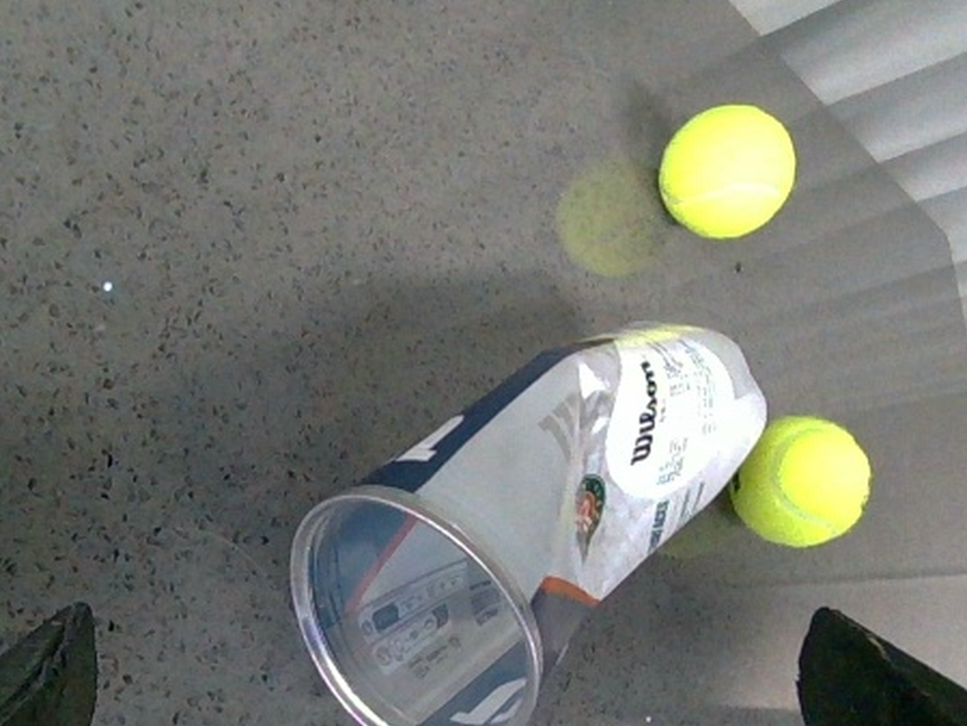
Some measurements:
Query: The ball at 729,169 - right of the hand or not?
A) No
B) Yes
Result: B
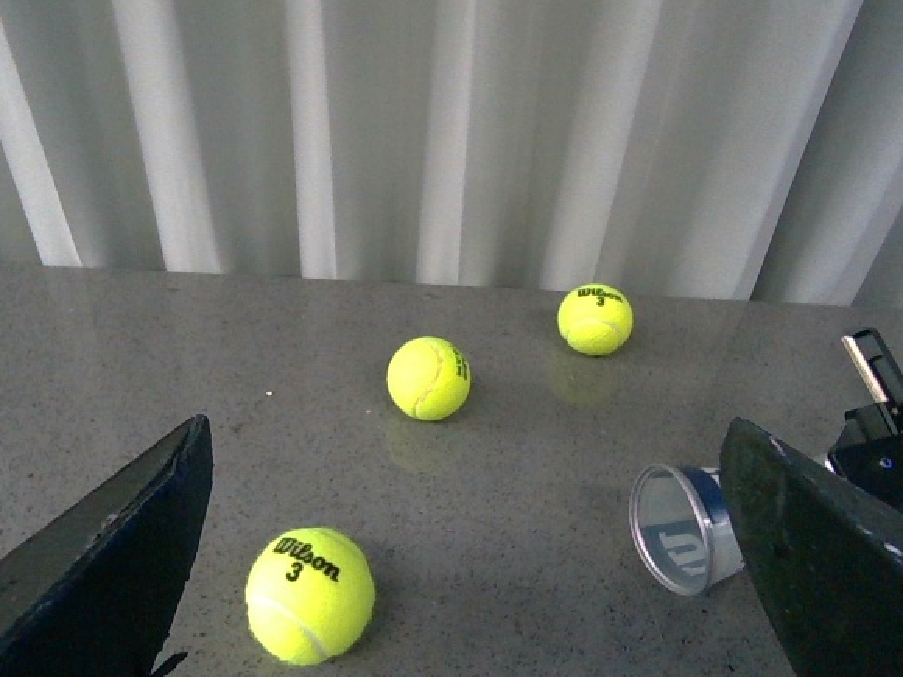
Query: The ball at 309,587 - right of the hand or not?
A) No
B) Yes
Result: A
